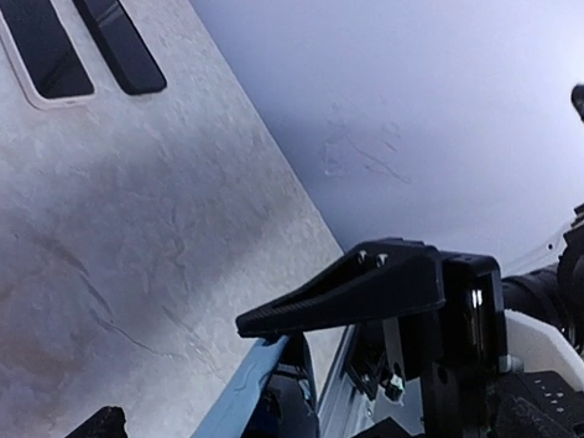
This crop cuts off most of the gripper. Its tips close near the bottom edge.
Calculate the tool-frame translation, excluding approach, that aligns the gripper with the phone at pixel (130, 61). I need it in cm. 18.8 to the left; 5.0 up
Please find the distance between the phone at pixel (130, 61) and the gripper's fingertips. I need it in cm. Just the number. 43.6
